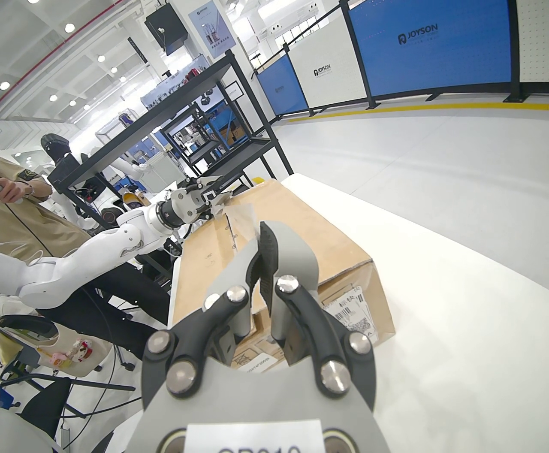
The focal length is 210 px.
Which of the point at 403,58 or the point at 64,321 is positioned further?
the point at 403,58

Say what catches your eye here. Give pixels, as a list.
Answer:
- tape [244, 212]

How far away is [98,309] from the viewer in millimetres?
801

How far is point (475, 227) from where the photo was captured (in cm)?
88.1

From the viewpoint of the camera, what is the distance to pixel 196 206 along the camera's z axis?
38.2 cm

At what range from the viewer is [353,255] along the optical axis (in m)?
0.185

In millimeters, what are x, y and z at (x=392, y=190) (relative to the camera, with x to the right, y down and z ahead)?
(780, -218, 1293)

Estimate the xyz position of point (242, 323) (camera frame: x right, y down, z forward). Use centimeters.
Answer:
(-1.1, 3.9, 8.1)

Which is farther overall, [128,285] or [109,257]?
[128,285]

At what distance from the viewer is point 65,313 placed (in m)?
0.710

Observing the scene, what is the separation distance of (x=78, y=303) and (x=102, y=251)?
0.539 m

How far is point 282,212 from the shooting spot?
0.298 meters

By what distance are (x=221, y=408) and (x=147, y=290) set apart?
3.718 ft

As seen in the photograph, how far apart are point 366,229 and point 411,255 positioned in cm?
10.3

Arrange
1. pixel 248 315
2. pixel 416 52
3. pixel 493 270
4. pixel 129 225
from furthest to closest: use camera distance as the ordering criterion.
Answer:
1. pixel 416 52
2. pixel 129 225
3. pixel 493 270
4. pixel 248 315

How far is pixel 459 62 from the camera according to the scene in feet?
4.428

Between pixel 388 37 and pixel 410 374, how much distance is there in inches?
96.05

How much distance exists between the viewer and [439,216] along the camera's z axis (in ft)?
3.307
